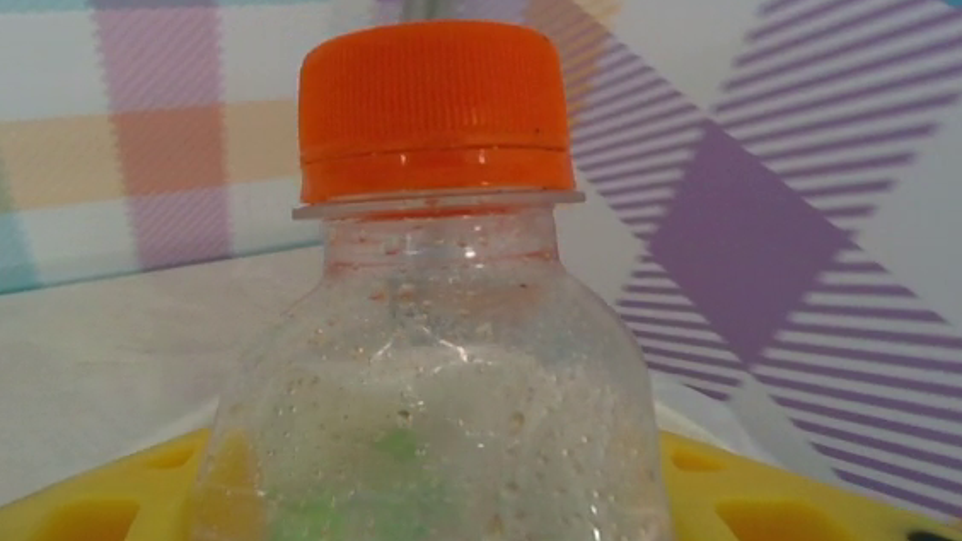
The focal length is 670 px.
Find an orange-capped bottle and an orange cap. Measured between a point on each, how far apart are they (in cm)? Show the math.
Orange-capped bottle: pixel (435, 441), depth ≈ 6.6 cm
Orange cap: pixel (417, 106), depth ≈ 7.7 cm
Difference across the image ≈ 3.5 cm
Depth difference = 7.7 − 6.6 = 1.1 cm
Distance = √(difference across the image² + depth difference²) = √(3.5² + 1.1²) = 3.7 cm
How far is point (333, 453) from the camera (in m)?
0.068
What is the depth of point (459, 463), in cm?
6.5
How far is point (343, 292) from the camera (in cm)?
7.9
